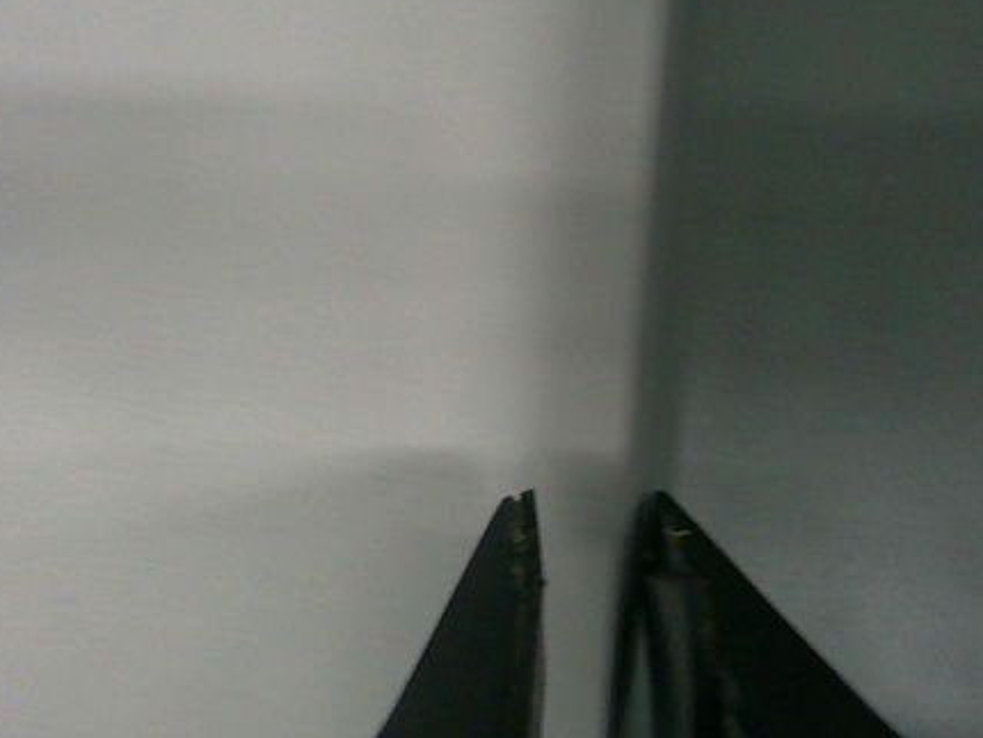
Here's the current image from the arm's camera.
What tool-frame translation puts the tip on the tray near (933,211)? Answer: 4.2 cm to the right, 2.6 cm up, 2.4 cm forward
